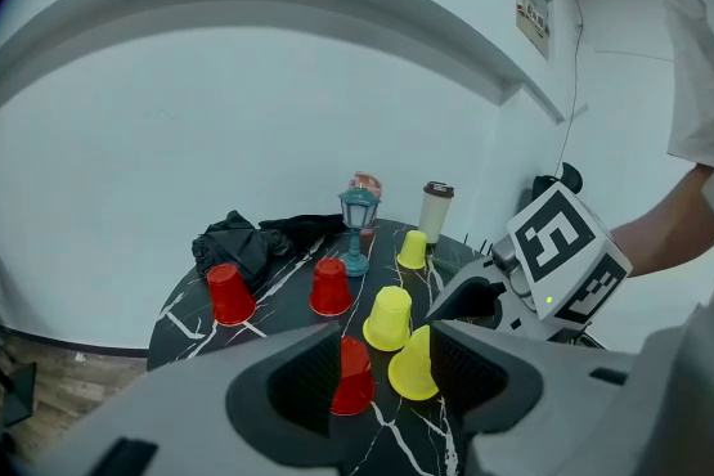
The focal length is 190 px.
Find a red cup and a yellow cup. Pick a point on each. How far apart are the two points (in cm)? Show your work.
Red cup: pixel (234, 305), depth ≈ 24.3 cm
Yellow cup: pixel (386, 332), depth ≈ 25.2 cm
Offset in the image plane ≈ 23.3 cm
Depth offset = 25.2 − 24.3 = 0.9 cm
Distance = √(offset in the image plane² + depth offset²) = √(23.3² + 0.9²) = 23.3 cm
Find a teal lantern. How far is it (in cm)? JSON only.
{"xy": [358, 202], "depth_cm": 34.6}
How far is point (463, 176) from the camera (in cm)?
93.9
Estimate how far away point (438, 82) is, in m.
0.66
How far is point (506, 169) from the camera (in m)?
0.92
